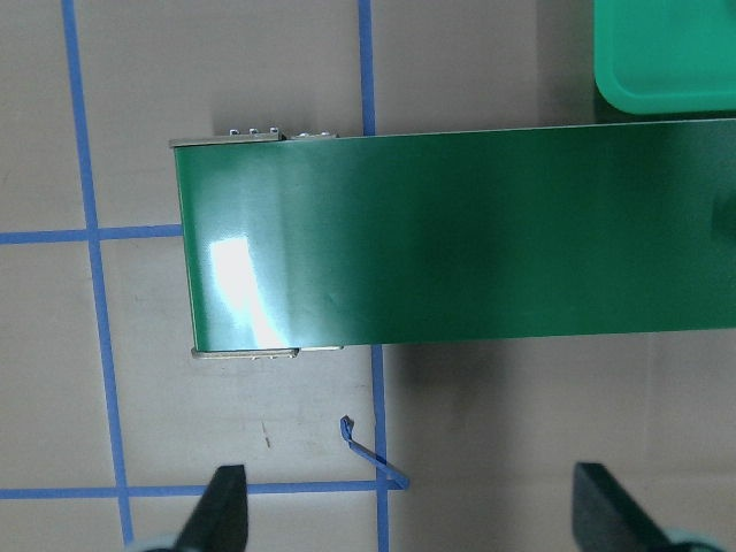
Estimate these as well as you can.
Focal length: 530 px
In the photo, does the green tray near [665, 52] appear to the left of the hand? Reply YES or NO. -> NO
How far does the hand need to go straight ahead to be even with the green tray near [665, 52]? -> 0.288 metres
